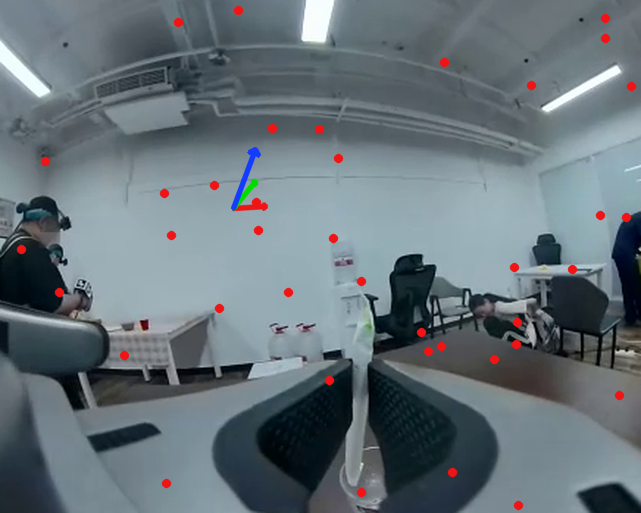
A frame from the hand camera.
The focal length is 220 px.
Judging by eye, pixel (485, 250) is 2.97 meters from the camera.
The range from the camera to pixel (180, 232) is 2.57 meters.
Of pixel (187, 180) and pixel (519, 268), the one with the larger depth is pixel (519, 268).
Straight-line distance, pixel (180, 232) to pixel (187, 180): 0.67 meters.
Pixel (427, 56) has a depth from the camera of 2.35 meters.
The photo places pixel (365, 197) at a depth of 2.83 meters.
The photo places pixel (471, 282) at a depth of 2.90 meters.
